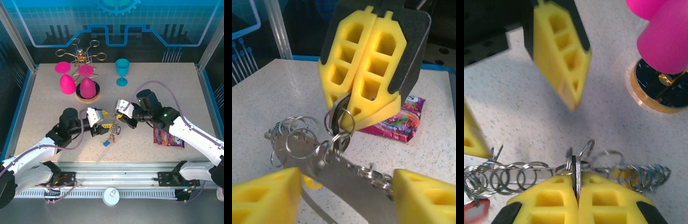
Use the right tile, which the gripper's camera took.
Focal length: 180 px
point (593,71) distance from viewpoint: 16.6 inches
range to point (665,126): 15.2 inches
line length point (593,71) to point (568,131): 6.4 inches
